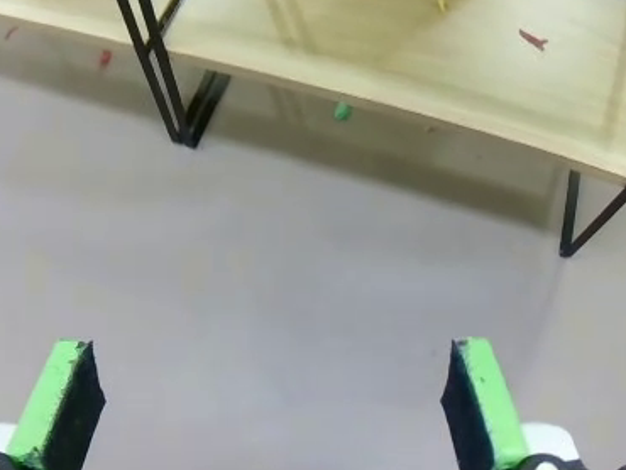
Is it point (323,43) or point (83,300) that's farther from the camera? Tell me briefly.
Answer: I think point (83,300).
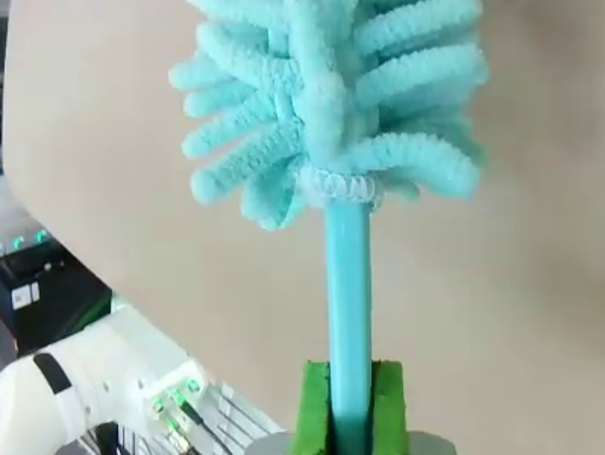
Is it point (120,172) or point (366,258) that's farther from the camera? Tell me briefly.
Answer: I think point (120,172).
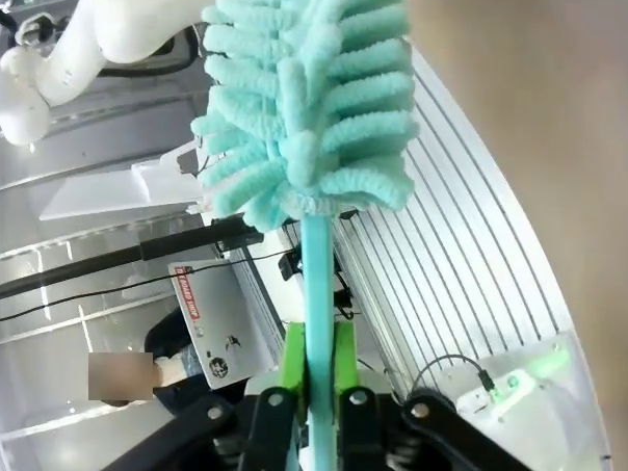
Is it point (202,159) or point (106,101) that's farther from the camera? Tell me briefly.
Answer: I think point (106,101).
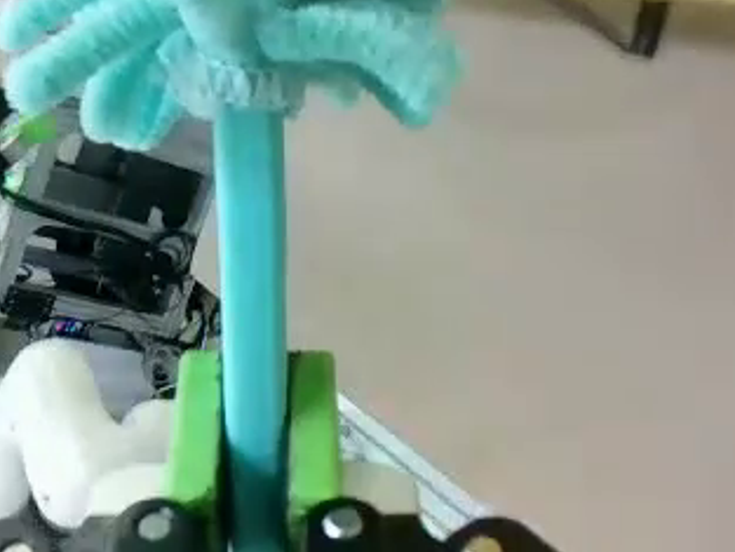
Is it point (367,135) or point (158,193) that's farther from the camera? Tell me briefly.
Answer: I think point (158,193).
